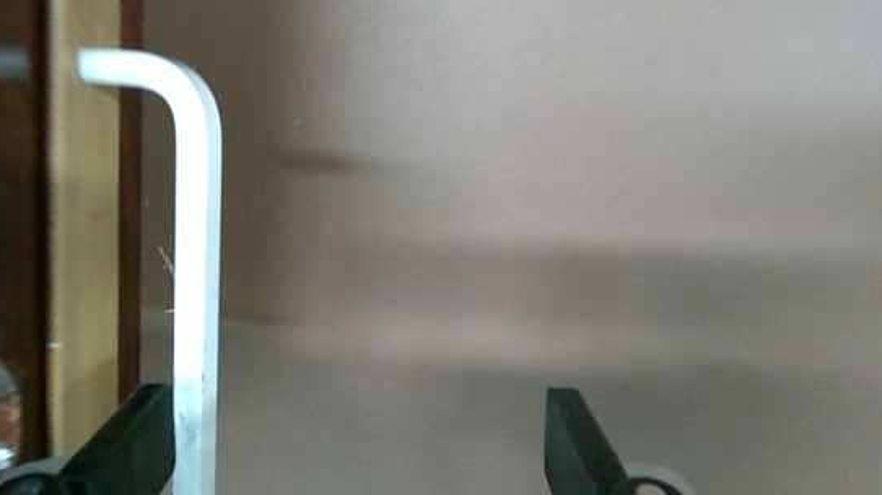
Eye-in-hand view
In this camera frame, the fingers aim at the white bar handle once they move up.
In the left-right direction, the white bar handle is displaced from the claw by 1.8 inches to the left.
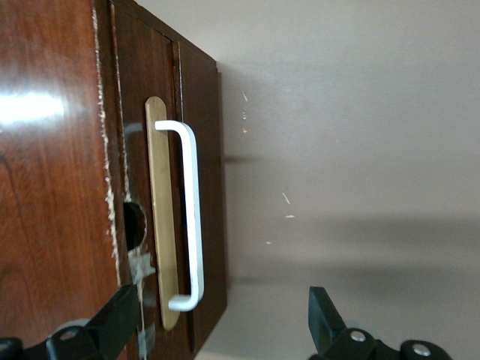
In this camera frame, the fingers aim at the white handle once they move down.
In the left-right direction, the white handle is displaced from the claw by 1.7 inches to the left.
